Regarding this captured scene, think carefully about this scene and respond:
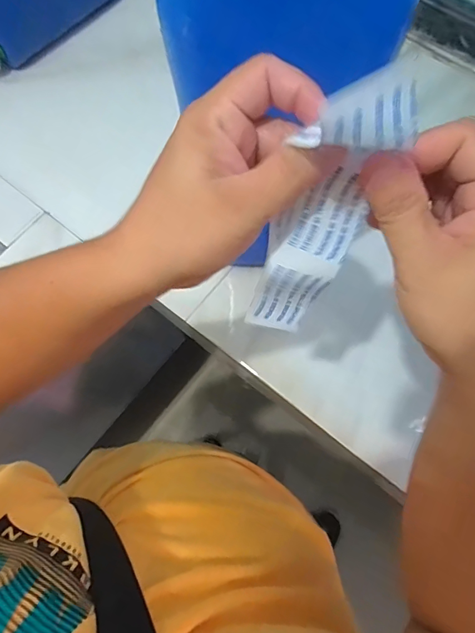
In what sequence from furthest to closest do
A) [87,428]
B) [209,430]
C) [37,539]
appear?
[209,430]
[87,428]
[37,539]

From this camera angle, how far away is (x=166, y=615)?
23.7cm

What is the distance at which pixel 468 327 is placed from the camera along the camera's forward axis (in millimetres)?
194

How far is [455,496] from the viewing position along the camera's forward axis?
0.802 ft

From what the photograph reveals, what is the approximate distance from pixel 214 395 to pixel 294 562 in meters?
1.024

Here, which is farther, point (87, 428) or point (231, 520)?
point (87, 428)

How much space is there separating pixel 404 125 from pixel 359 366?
41.0 cm

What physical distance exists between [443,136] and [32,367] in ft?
0.860

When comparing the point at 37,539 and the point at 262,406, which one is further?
the point at 262,406

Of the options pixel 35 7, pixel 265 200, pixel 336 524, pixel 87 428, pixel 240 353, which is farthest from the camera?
pixel 336 524

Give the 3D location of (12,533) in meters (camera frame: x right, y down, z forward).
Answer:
(-0.121, 0.117, 0.225)

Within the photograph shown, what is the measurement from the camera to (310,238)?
0.241m

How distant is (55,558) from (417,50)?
85.9 cm

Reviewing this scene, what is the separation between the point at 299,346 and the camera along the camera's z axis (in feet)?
1.817

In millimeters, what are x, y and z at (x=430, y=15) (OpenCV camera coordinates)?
(308, -479, 668)

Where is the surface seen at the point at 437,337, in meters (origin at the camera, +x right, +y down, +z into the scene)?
(0.097, 0.010, 0.204)

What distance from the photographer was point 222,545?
32.0 cm

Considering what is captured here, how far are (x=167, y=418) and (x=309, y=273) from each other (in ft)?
3.959

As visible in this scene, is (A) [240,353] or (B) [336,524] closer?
(A) [240,353]

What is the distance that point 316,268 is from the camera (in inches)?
9.82

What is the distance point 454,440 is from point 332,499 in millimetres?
1223

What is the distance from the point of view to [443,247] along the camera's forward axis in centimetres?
19.7

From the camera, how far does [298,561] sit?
344mm
